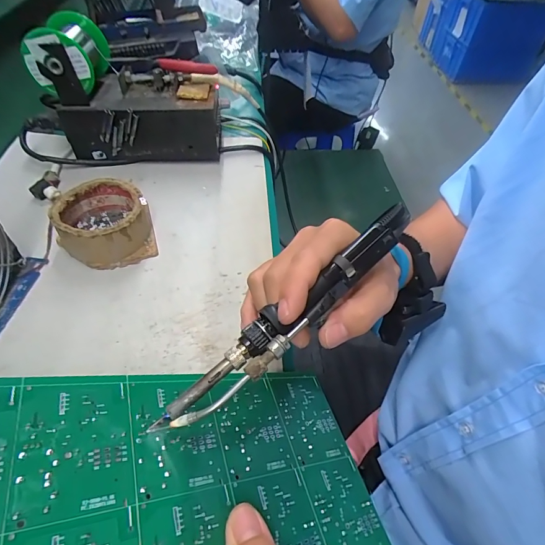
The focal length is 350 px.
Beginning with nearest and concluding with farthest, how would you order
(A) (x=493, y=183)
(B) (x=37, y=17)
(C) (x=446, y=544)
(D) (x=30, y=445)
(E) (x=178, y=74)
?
(D) (x=30, y=445), (A) (x=493, y=183), (C) (x=446, y=544), (E) (x=178, y=74), (B) (x=37, y=17)

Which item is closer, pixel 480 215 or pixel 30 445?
pixel 30 445

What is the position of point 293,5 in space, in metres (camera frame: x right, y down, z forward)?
(0.055, -0.703, 0.925)

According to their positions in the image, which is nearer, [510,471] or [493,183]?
[510,471]

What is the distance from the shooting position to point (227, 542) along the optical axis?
0.169 meters

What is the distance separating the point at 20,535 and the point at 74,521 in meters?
0.019

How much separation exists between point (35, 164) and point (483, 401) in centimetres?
53.8

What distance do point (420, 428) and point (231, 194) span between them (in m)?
0.322

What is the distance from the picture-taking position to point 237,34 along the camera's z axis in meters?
0.659

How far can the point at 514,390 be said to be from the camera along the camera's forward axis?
266 mm

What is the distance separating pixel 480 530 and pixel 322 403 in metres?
0.175

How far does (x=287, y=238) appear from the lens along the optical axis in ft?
1.682

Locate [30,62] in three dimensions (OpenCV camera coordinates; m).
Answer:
(-0.250, -0.217, 0.361)

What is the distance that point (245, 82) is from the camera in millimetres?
576

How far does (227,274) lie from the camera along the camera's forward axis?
1.139ft

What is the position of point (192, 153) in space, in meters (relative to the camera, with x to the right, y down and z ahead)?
(-0.101, -0.150, 0.443)

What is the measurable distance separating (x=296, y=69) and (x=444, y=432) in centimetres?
105.2

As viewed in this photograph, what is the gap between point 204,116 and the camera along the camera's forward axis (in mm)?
406

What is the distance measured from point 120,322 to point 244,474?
172 millimetres

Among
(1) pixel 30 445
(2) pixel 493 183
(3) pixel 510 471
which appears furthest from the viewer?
(2) pixel 493 183

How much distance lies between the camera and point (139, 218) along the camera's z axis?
33.9 centimetres

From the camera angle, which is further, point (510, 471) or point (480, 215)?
point (480, 215)

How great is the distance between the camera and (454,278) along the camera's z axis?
34.1 centimetres
